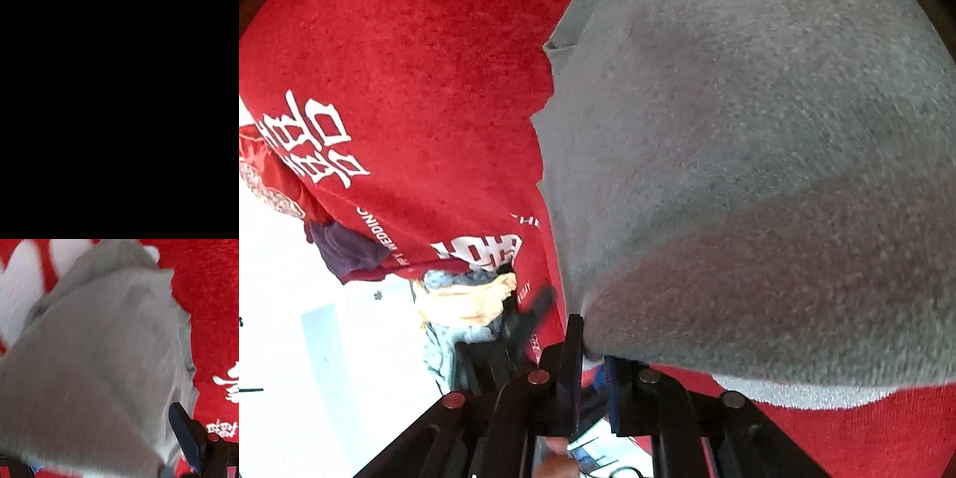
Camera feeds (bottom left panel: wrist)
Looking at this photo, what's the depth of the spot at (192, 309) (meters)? ~0.272 meters
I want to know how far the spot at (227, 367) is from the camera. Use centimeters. ~32.7 centimeters
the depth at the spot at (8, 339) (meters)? ~0.094 meters
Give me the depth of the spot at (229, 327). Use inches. ~10.2 inches
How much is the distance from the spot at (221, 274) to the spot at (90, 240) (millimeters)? ~212 millimeters
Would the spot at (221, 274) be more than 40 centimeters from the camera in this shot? Nope
